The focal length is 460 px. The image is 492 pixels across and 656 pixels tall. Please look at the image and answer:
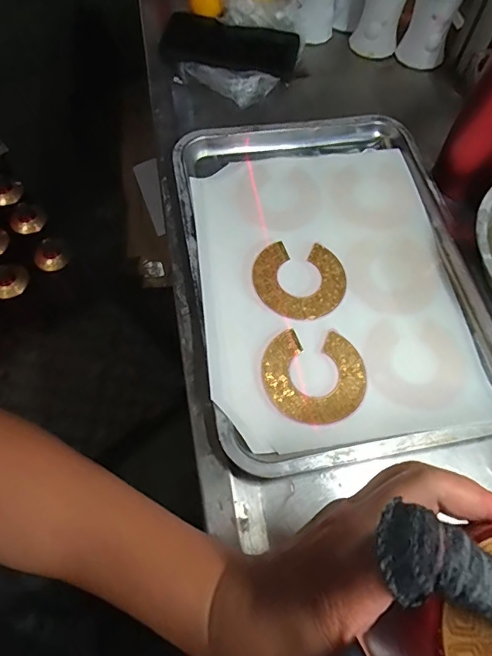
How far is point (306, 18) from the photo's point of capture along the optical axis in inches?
21.66

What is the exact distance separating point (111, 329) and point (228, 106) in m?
0.690

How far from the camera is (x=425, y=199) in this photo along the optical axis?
0.460m

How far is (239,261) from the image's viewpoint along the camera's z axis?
0.419 m

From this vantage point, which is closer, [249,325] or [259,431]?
[259,431]

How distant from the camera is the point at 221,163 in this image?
478 mm

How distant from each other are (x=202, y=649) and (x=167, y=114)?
0.500m

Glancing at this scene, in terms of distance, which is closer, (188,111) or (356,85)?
(188,111)

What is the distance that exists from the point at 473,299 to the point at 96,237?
0.922m

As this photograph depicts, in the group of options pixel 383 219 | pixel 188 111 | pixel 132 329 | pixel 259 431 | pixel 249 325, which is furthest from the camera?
pixel 132 329

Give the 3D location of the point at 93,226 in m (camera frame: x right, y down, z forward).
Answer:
(-0.375, -0.250, 1.124)

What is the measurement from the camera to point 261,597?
0.213 metres

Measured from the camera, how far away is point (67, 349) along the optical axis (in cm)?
105.9

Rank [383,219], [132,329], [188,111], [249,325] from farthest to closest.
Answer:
[132,329] > [188,111] > [383,219] > [249,325]

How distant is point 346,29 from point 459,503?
2.048 feet

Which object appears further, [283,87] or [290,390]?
[283,87]

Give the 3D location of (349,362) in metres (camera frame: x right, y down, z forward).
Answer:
(0.086, 0.029, 0.391)

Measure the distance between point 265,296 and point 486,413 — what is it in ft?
0.657

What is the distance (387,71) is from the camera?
1.926ft

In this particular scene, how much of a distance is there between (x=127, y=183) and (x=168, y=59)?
64.3cm

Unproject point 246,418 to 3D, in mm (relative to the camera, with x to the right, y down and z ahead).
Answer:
(1, 68, 355)

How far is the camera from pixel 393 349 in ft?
1.321

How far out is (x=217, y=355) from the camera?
36.6 centimetres
